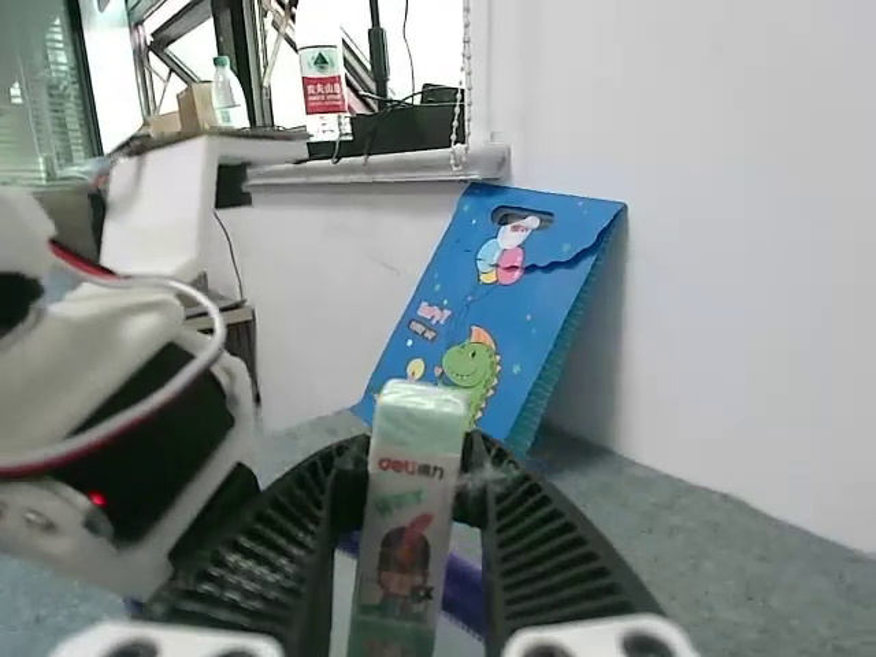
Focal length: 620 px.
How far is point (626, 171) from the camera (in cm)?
49.1
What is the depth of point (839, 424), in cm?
40.5
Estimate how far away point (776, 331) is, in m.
0.425
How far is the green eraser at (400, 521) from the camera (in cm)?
11.8
